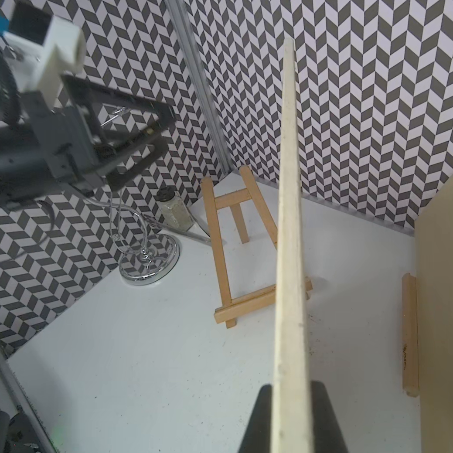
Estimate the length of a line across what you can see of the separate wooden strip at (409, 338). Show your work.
True span ~ 19.7 cm
Endpoints: (409, 273), (410, 396)
Span in pixels = sqrt((410 - 409)**2 + (396 - 273)**2) = 123 px
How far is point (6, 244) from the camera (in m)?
0.62
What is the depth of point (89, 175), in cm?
23.9
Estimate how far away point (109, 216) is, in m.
0.78
